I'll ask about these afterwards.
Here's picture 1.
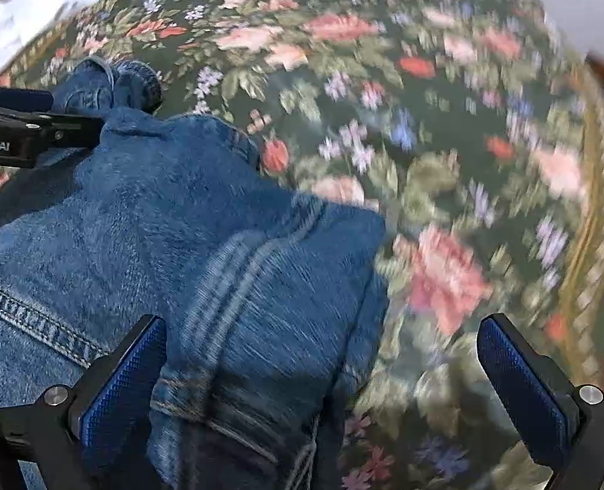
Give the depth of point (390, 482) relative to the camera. 136 millimeters
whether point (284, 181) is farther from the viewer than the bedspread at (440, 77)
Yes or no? no
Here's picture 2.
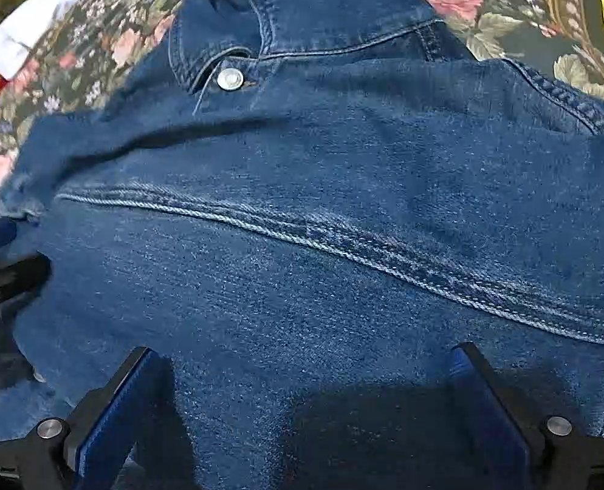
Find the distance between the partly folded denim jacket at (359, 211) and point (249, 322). 53 millimeters
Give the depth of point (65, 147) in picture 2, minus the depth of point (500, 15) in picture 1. -45 millimeters
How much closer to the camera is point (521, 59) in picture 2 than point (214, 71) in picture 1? 65 millimeters
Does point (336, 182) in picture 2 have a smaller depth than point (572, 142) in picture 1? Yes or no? yes
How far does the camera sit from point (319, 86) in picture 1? 214 millimeters
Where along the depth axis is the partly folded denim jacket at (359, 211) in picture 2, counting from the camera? 128 millimeters
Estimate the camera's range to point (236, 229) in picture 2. 138 millimeters
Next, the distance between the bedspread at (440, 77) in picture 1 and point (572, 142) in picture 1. 125 millimeters
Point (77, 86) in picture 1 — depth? 217 millimeters
